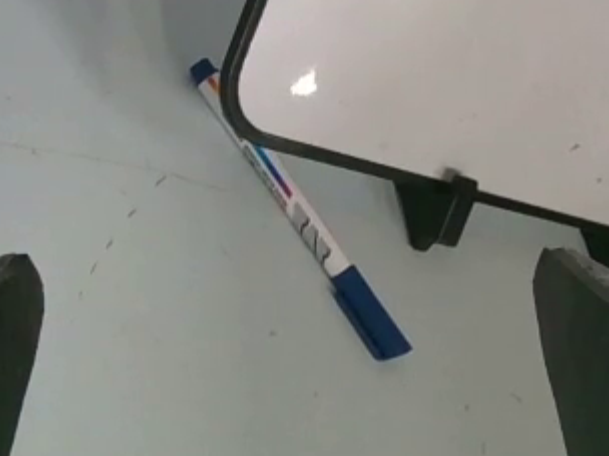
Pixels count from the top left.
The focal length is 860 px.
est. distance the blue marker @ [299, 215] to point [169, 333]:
3.2 inches.
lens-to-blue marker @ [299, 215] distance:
13.7 inches.
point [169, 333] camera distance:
11.4 inches.
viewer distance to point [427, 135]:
14.1 inches.
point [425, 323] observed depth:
14.7 inches.
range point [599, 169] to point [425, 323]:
5.2 inches.
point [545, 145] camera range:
15.8 inches.
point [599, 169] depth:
17.0 inches.
